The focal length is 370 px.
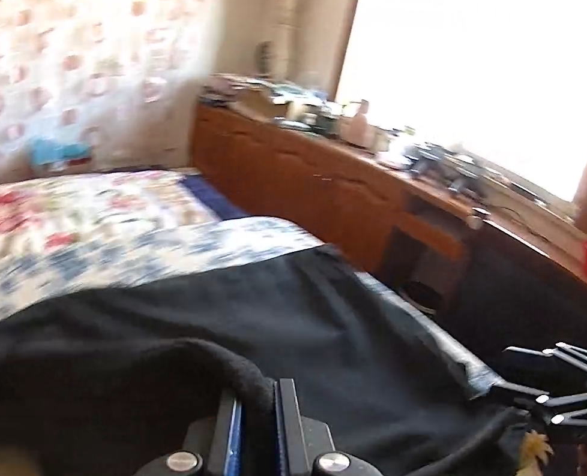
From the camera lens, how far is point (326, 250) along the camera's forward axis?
0.462 metres

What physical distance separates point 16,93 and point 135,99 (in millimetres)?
696

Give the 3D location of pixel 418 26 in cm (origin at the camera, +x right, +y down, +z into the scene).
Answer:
(67.6, -114.9, 165.7)

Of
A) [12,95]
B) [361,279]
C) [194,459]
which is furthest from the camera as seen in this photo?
[12,95]

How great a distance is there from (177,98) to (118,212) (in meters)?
1.269

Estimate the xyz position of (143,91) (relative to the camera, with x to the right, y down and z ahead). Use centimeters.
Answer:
(-83.5, -87.8, 188.9)

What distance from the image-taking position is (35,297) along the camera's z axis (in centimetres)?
29.3

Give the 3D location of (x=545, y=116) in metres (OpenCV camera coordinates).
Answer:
(1.130, -0.592, 1.313)

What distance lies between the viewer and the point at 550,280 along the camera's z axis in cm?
62.4

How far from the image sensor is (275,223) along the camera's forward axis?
0.581 m

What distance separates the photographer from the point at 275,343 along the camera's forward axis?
11.85 inches

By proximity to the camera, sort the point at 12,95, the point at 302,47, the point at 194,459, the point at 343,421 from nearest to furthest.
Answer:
the point at 194,459
the point at 343,421
the point at 12,95
the point at 302,47

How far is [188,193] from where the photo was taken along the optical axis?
1.363 metres

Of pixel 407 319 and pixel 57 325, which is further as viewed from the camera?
pixel 407 319

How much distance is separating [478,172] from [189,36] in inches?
68.35

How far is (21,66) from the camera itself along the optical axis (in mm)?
1352

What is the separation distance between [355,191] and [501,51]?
3.418ft

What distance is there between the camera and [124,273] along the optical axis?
36.7cm

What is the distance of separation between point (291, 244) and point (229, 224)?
3.78 inches

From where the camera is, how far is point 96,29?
1539mm

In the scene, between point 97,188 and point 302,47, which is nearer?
point 97,188

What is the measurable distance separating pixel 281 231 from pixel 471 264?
465 millimetres

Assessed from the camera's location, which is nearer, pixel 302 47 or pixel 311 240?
pixel 311 240
